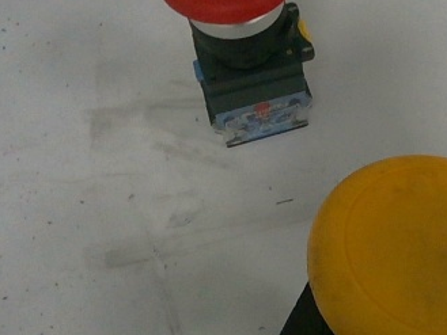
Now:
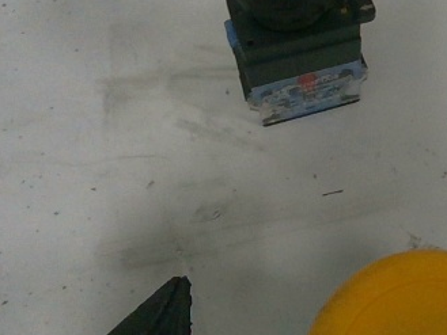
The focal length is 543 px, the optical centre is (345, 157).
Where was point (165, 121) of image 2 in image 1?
[143, 144]
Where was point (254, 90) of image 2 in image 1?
[218, 116]
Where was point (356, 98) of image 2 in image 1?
[305, 122]
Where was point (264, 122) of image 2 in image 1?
[227, 144]
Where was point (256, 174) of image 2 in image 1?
[220, 187]
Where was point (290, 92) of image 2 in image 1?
[248, 118]
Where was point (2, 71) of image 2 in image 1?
[1, 103]
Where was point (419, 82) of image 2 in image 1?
[358, 108]
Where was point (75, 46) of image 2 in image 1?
[65, 82]
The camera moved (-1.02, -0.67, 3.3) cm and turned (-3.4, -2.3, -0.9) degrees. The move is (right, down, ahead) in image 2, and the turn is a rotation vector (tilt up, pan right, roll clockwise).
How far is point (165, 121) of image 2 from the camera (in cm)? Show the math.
Same point in image 1: (143, 144)
Lens distortion: small
Corrected for the turn = (143, 144) rotated by (3.4, 2.3, 0.9) degrees = (167, 109)
Shift in y = 109 - 121 = -12 px
Pixels from centre = 109 - 157 = -48 px
Depth = (focal length * move down - pixels from centre * move ahead) / shift = (543 * (-0.67) - (-48) * 3.3) / (-12) = (-363.81 - (-158.4)) / (-12) = -205.41 / (-12) = 17.1 cm
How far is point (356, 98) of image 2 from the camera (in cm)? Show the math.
Same point in image 1: (305, 122)
Lens distortion: small
Corrected for the turn = (305, 122) rotated by (3.4, 2.3, 0.9) degrees = (328, 89)
Shift in x = 328 - 356 = -28 px
Pixels from centre = 328 - 345 = -17 px
Depth = (focal length * move right - pixels from centre * move ahead) / shift = (543 * (-1.02) - (-17) * 3.3) / (-28) = (-553.86 - (-56.1)) / (-28) = -497.76 / (-28) = 17.8 cm
